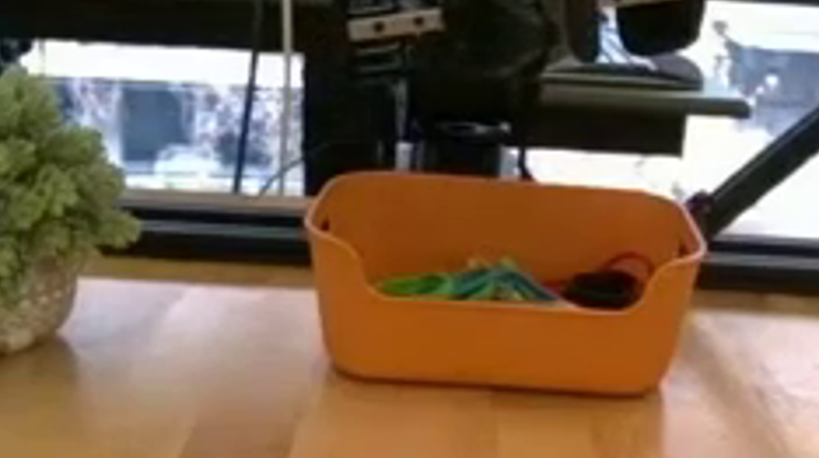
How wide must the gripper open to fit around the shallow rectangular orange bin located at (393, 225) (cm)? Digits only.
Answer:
18.5
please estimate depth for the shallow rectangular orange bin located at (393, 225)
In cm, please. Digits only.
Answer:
68.3
